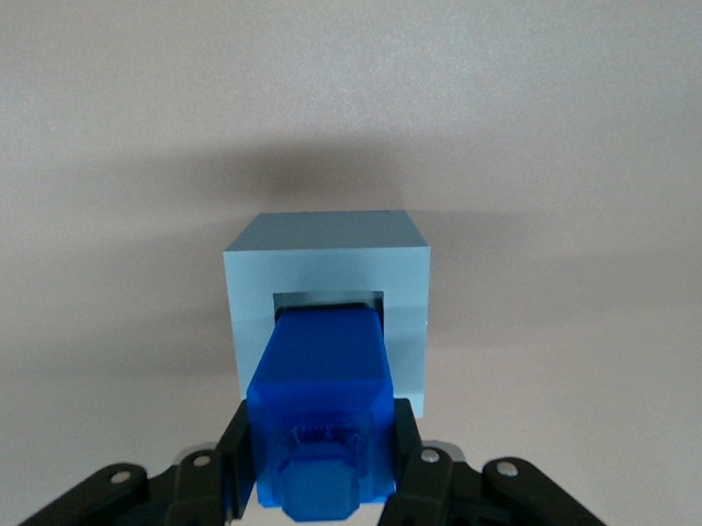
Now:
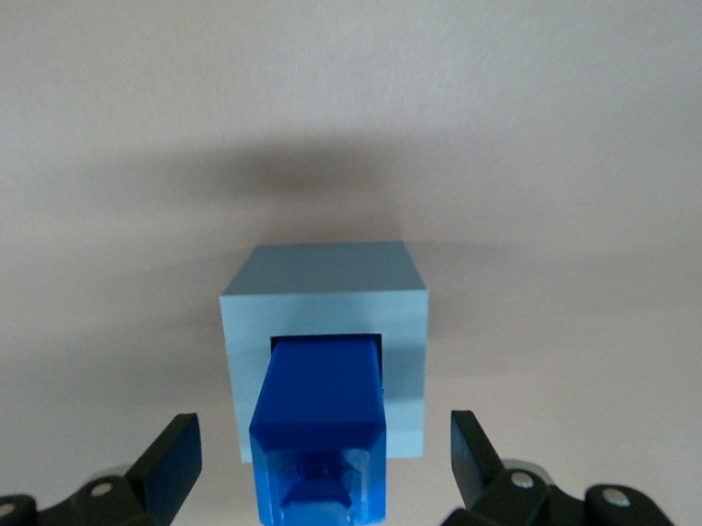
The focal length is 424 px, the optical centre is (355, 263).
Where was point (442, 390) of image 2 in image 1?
[443, 360]
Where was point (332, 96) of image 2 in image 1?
[335, 62]
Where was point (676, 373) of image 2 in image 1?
[676, 344]
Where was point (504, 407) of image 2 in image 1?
[504, 377]
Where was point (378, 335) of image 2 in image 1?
[380, 293]
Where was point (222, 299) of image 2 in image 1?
[225, 255]
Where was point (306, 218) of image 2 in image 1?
[308, 185]
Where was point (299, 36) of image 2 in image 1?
out of view
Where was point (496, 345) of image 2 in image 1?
[497, 315]
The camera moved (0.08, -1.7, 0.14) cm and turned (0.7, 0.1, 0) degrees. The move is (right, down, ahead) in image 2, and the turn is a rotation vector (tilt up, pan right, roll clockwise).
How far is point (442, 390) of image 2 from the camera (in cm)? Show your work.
In image 1: (443, 360)
Lens distortion: small
Corrected for the turn = (443, 360) rotated by (-0.7, -0.1, 0) degrees = (442, 365)
Parallax in y = 365 - 390 = -25 px
Pixels from centre = 365 - 263 = 102 px
Depth = (focal length * move down - pixels from centre * move ahead) / parallax = (424 * (-1.7) - 102 * 0.14) / (-25) = (-720.8 - 14.28) / (-25) = -735.08 / (-25) = 29.4 cm
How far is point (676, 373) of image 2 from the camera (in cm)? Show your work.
In image 1: (676, 344)
Lens distortion: small
Corrected for the turn = (676, 344) rotated by (-0.7, -0.1, 0) degrees = (676, 349)
Parallax in y = 349 - 373 = -24 px
Pixels from centre = 349 - 263 = 86 px
Depth = (focal length * move down - pixels from centre * move ahead) / parallax = (424 * (-1.7) - 86 * 0.14) / (-24) = (-720.8 - 12.04) / (-24) = -732.84 / (-24) = 30.5 cm
